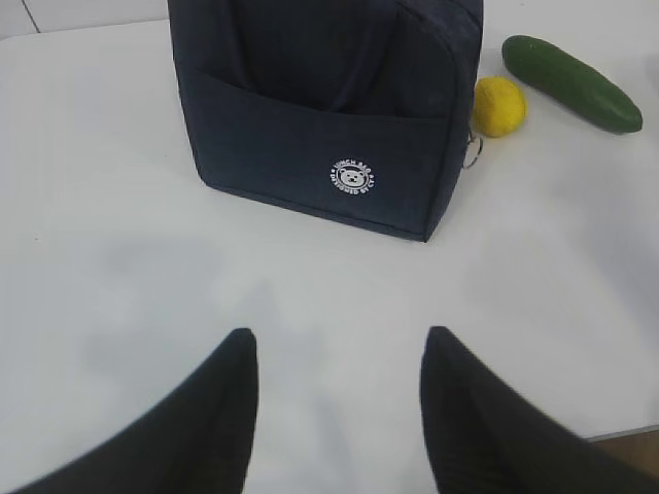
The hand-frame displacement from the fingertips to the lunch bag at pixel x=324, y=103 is 0.01 m to the left, 0.03 m up and 0.26 m forward.
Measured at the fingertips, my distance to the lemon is 0.43 m.
